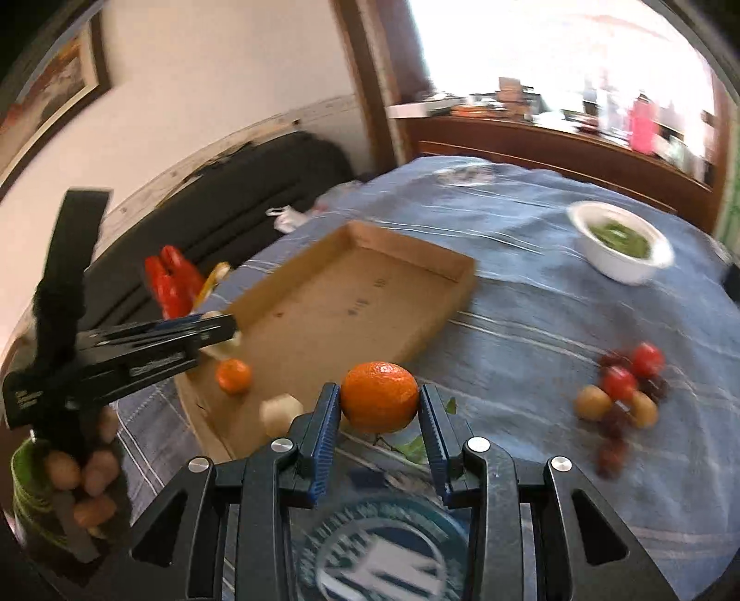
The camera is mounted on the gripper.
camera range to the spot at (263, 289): 33.3 cm
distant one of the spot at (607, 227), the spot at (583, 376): The spot at (607, 227)
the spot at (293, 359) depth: 27.3 cm
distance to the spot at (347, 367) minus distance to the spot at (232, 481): 19.0 cm
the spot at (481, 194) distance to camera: 45.4 cm
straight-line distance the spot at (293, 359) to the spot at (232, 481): 21.2 cm
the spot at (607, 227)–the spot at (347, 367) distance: 37.6 cm
